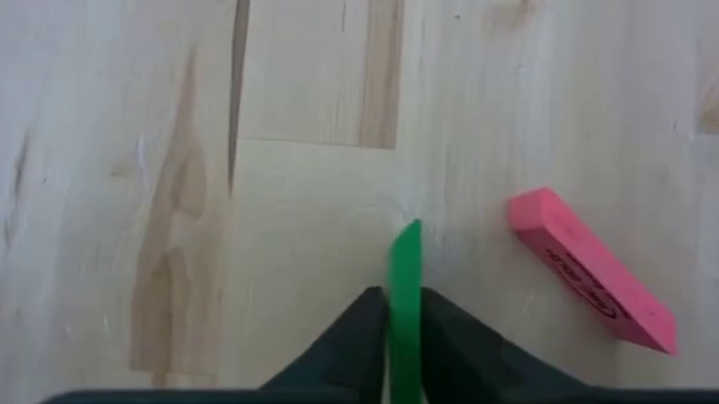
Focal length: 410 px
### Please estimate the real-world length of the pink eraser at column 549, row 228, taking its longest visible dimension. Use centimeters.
5.2

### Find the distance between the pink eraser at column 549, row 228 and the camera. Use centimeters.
9.8

